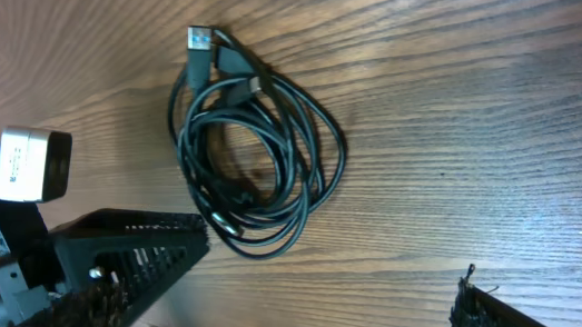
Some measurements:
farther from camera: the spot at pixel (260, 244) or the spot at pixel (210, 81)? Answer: The spot at pixel (260, 244) is the farther one.
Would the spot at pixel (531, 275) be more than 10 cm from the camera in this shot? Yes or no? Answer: Yes
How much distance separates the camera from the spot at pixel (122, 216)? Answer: The camera is 25.7 cm from the spot at pixel (122, 216).
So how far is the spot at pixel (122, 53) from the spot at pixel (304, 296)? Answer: approx 25.5 cm
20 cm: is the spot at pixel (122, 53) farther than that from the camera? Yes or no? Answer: Yes
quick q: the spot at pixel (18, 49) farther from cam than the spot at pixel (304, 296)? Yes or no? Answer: Yes
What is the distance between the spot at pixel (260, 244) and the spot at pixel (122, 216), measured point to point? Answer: Best guess: 10.9 cm.
